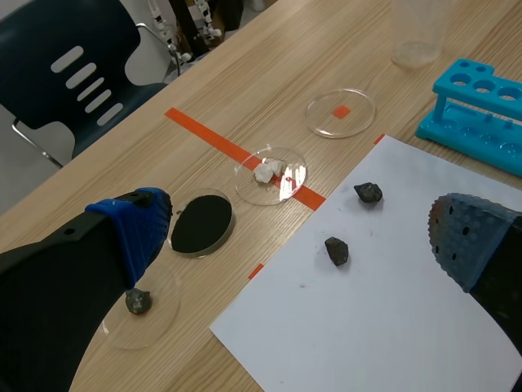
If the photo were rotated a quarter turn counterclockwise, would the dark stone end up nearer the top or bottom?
bottom
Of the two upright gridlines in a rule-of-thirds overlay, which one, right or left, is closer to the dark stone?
left
